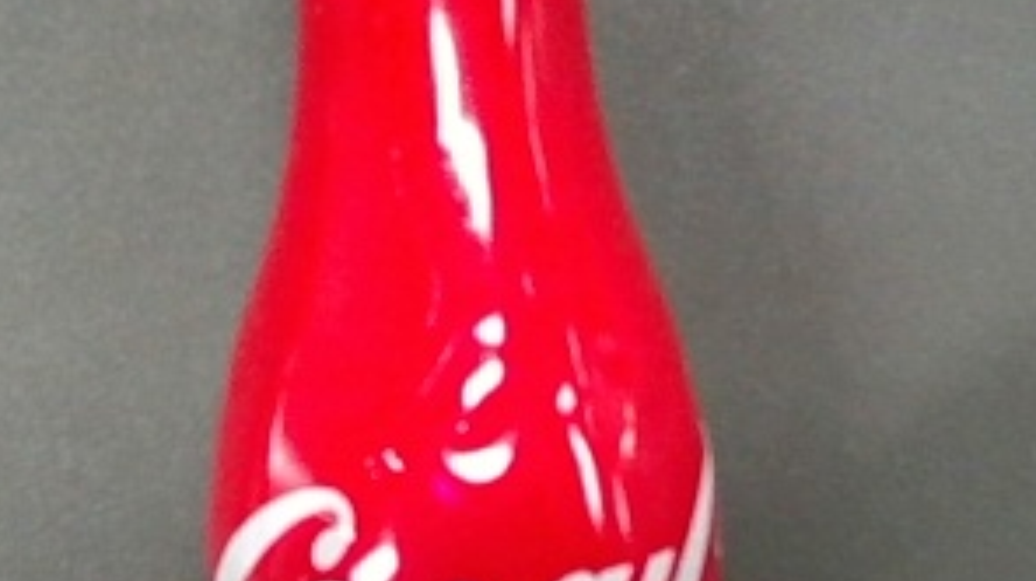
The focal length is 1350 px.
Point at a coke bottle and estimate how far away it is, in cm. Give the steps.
Pixel: (460, 519)
Endpoints: (225, 400), (691, 400)
Apparent size = 691 − 225 = 466 px
True size ≈ 4.3 cm
Distance = focal length × true size / apparent size = 1350 × 4.3 / 466 = 12.5 cm
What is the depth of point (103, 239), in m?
0.161
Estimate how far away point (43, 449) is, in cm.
16.4
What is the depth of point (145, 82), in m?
0.159
